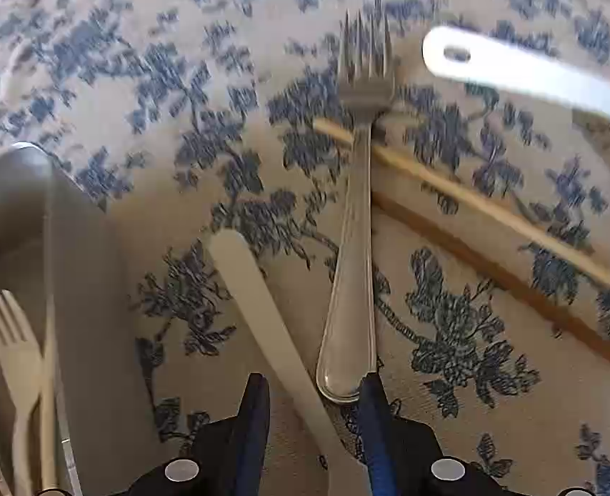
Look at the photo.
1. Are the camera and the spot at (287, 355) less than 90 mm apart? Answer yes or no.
No.
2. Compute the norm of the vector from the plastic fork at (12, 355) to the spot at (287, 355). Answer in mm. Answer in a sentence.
The plastic fork at (12, 355) and the spot at (287, 355) are 114 mm apart.
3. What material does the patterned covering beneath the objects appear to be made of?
The patterned covering appears to be made of fabric.
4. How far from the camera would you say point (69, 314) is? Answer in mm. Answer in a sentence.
The estimated depth of point (69, 314) from the camera is 110 mm.
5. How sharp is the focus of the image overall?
Somewhat soft and slightly blurry
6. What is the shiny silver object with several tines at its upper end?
A fork
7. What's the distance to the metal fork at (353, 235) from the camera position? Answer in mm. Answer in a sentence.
In this image, the depth of the metal fork at (353, 235) is roughly 158 mm.
